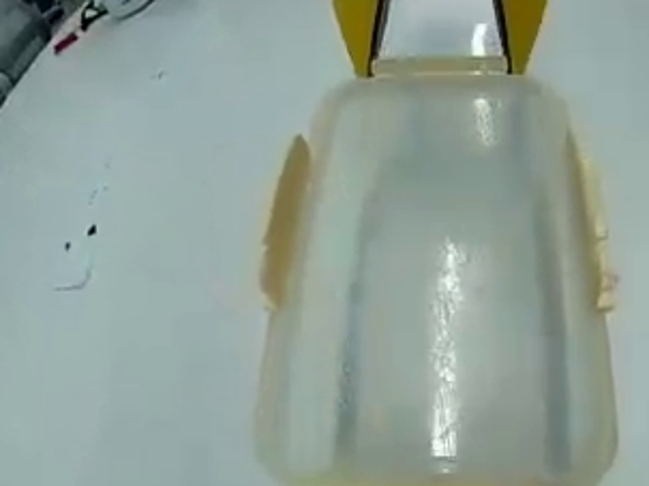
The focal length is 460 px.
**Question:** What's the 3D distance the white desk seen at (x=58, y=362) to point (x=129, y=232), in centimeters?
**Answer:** roughly 12.1 cm

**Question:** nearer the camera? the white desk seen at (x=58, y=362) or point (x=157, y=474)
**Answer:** point (x=157, y=474)

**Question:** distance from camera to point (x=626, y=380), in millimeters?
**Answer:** roughly 178 mm

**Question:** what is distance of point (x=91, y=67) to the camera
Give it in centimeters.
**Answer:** roughly 60.8 cm

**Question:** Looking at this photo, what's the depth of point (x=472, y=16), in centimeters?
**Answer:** roughly 36.1 cm

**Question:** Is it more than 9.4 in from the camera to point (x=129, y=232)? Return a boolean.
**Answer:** true

